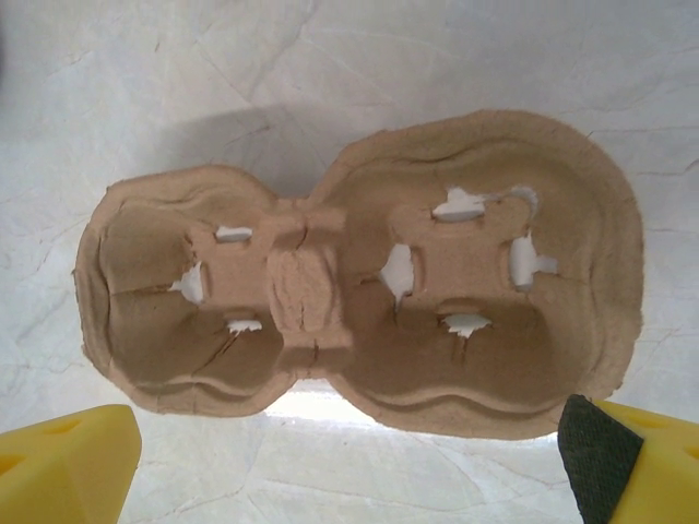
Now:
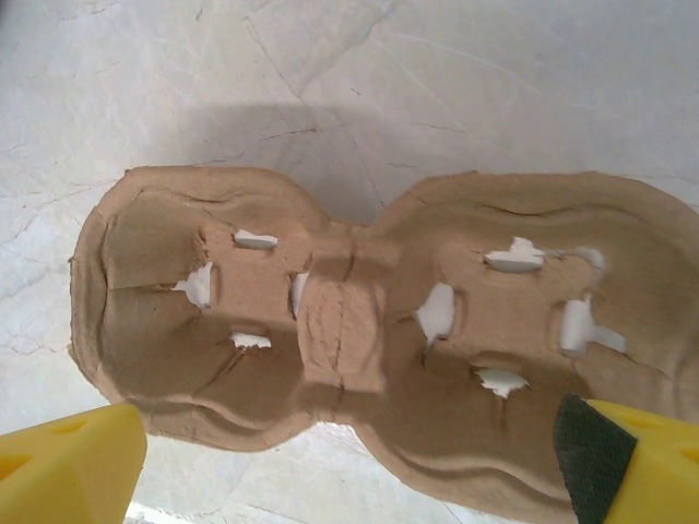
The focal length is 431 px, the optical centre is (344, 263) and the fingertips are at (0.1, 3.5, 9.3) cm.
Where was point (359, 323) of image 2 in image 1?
[315, 284]
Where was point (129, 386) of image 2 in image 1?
[138, 376]
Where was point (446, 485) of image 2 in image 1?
[412, 416]
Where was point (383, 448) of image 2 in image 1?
[355, 392]
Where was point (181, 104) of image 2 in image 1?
[154, 127]
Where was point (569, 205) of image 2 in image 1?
[468, 144]
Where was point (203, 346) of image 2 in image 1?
[203, 337]
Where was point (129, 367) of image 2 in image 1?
[138, 360]
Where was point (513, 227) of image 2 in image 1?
[431, 174]
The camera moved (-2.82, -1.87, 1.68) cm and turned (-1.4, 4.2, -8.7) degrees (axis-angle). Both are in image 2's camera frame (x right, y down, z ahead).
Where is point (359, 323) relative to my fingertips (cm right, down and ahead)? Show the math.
Match in image 1: (315, 284)
Lens distortion: small
Corrected for the turn = (315, 284) rotated by (1.4, -4.2, 8.7) degrees = (281, 267)
Shift in x = 281 − 359 = -78 px
Pixels from centre = 281 − 344 = -63 px
Depth = (focal length × move right − pixels from centre × move ahead) / shift = (431 × (-2.82) − (-63) × 1.68) / (-78) = (-1215.42 − (-105.84)) / (-78) = -1109.58 / (-78) = 14.2 cm
Right of the camera = (x − centre x) × depth / focal length = (359 − 344) × 14.2 / 431 = 0.5 cm
Down from the camera = (y − centre y) × depth / focal length = (323 − 263) × 14.2 / 431 = 2.0 cm
From the fingertips = (right, down, depth) − fingertips = (0.5, 2.0, 14.2) − (0.1, 3.5, 9.3) = (0.4, -1.5, 4.9) cm
Between the fingers? no
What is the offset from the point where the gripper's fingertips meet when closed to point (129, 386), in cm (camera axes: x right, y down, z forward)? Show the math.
Match in image 1: (138, 376)
Lens distortion: small
Corrected for the turn = (138, 376) rotated by (1.4, -4.2, 8.7) degrees = (84, 333)
Shift in y = 333 − 386 = -53 px
Pixels from centre = 333 − 263 = 70 px
Depth = (focal length × move down − pixels from centre × move ahead) / shift = (431 × (-1.87) − 70 × 1.68) / (-53) = (-805.97 − 117.6) / (-53) = -923.57 / (-53) = 17.4 cm
Right of the camera = (x − centre x) × depth / focal length = (129 − 344) × 17.4 / 431 = -8.7 cm
Down from the camera = (y − centre y) × depth / focal length = (386 − 263) × 17.4 / 431 = 5.0 cm
From the fingertips = (right, down, depth) − fingertips = (-8.7, 5.0, 17.4) − (0.1, 3.5, 9.3) = (-8.8, 1.5, 8.1) cm
Between the fingers? no
